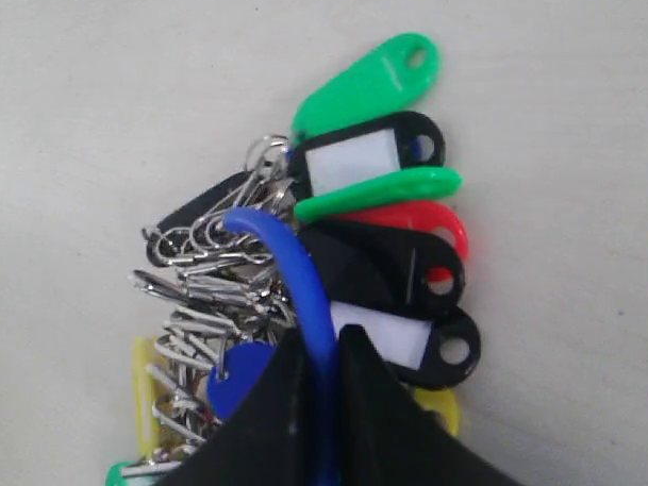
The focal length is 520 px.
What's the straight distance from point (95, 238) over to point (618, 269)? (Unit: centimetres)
23 cm

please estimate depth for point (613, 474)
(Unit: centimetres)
11 cm

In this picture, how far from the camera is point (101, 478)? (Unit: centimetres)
22 cm

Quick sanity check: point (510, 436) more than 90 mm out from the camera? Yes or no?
yes

